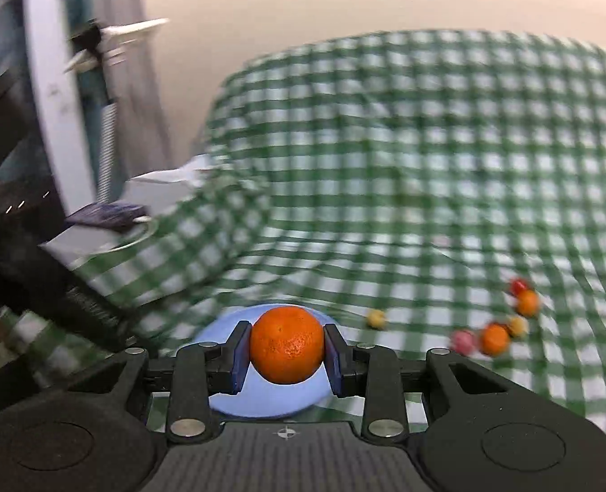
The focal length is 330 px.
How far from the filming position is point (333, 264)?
1.970ft

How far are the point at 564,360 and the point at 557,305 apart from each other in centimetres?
11.6

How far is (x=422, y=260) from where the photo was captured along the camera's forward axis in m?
0.568

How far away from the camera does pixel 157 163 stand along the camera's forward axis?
1.088 m

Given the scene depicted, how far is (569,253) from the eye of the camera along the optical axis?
482 mm

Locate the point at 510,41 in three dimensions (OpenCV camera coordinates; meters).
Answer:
(0.457, -0.442, 0.524)

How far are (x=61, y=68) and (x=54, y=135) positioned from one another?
260 mm

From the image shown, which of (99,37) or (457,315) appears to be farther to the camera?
(99,37)

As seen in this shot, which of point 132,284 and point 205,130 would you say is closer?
point 132,284

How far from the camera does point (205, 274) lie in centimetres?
56.2

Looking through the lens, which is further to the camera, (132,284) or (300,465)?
(132,284)

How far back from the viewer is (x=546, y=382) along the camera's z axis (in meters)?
0.284

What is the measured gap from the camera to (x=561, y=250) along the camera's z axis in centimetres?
49.4

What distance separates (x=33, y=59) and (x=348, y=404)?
54.82 inches

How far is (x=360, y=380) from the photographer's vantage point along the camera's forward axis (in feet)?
0.302

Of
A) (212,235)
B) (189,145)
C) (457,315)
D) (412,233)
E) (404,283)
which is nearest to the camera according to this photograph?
(457,315)

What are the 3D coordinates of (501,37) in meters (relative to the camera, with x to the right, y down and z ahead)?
(0.437, -0.453, 0.531)

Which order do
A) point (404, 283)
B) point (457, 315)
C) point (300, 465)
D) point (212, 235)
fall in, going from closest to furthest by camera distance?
point (300, 465)
point (457, 315)
point (404, 283)
point (212, 235)

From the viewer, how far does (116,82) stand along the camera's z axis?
0.765 m

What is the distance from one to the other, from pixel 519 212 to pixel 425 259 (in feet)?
0.771

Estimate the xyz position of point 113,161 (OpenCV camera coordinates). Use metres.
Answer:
(-0.583, -0.264, 0.898)

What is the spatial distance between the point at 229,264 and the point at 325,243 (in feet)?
0.636

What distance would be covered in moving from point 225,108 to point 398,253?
559 millimetres
